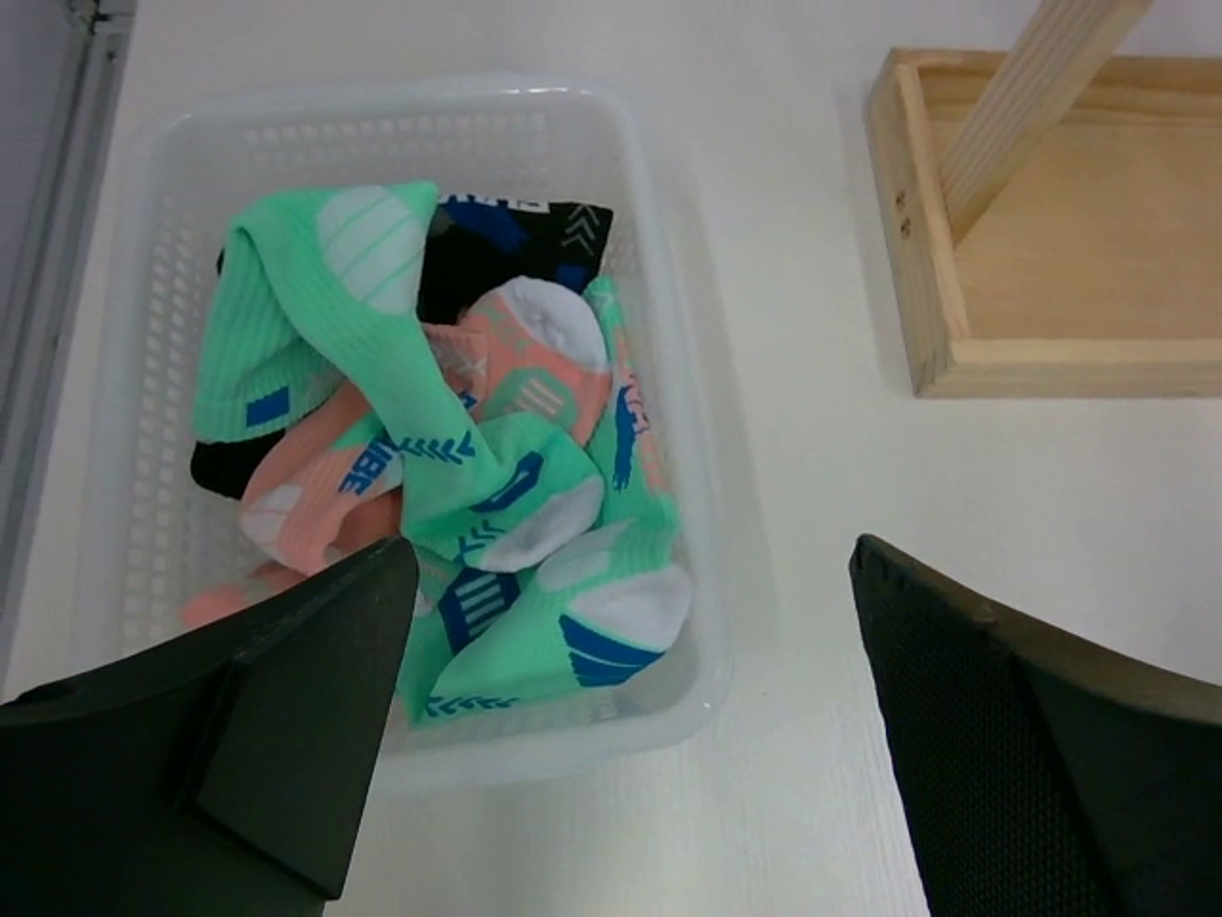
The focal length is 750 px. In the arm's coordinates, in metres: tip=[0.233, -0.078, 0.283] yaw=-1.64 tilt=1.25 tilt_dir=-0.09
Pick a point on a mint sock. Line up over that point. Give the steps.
Mint sock: at (596, 616)
Spot straight below the gripper: (600, 661)
Error right in the picture ≈ -0.003 m
Error up in the picture ≈ 0.017 m
Picture right, in the arm's axes = (cos(yaw), sin(yaw)) = (cos(-1.64), sin(-1.64)) = (-0.069, -0.998)
Picture up, in the arm's axes = (-sin(yaw), cos(yaw)) = (0.998, -0.069)
Move = error right × picture right + error up × picture up = -0.003 × (-0.069, -0.998) + 0.017 × (0.998, -0.069) = (0.017, 0.002) m
Target = tip + move = (0.233, -0.078) + (0.017, 0.002) = (0.250, -0.076) m
Distance to move = √(0.017² + 0.002²) = 0.017 m
Already lined up (within 0.02 m)? 0.017 < 0.02, so yes
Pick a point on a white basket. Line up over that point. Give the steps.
White basket: at (524, 138)
Spot straight below the gripper: (600, 661)
Error right in the picture ≈ -0.049 m
Error up in the picture ≈ 0.286 m
Picture right, in the arm's axes = (cos(yaw), sin(yaw)) = (cos(-1.64), sin(-1.64)) = (-0.069, -0.998)
Picture up, in the arm's axes = (-sin(yaw), cos(yaw)) = (0.998, -0.069)
Move = error right × picture right + error up × picture up = -0.049 × (-0.069, -0.998) + 0.286 × (0.998, -0.069) = (0.289, 0.029) m
Target = tip + move = (0.233, -0.078) + (0.289, 0.029) = (0.522, -0.049) m
Distance to move = √(0.289² + 0.029²) = 0.290 m
Already lined up (within 0.02 m)? 0.290 ≥ 0.02, so no
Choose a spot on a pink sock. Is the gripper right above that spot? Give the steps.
Pink sock: at (527, 348)
Spot straight below the gripper: (600, 661)
Error right in the picture ≈ -0.040 m
Error up in the picture ≈ 0.157 m
Picture right, in the arm's axes = (cos(yaw), sin(yaw)) = (cos(-1.64), sin(-1.64)) = (-0.069, -0.998)
Picture up, in the arm's axes = (-sin(yaw), cos(yaw)) = (0.998, -0.069)
Move = error right × picture right + error up × picture up = -0.040 × (-0.069, -0.998) + 0.157 × (0.998, -0.069) = (0.159, 0.029) m
Target = tip + move = (0.233, -0.078) + (0.159, 0.029) = (0.392, -0.049) m
Distance to move = √(0.159² + 0.029²) = 0.162 m
Lined up (within 0.02 m)? 0.162 ≥ 0.02, so no
